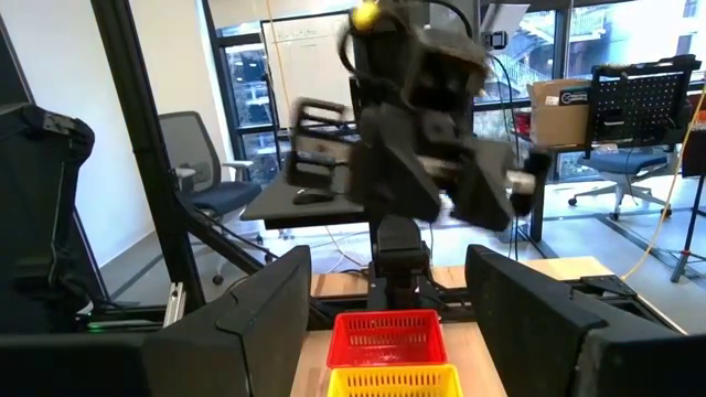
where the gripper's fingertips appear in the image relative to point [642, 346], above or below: Above.
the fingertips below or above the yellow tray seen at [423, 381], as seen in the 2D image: Above.
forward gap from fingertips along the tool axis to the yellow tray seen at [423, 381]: 0.235m.
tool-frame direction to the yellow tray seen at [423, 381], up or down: Down.
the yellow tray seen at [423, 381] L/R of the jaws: Right.
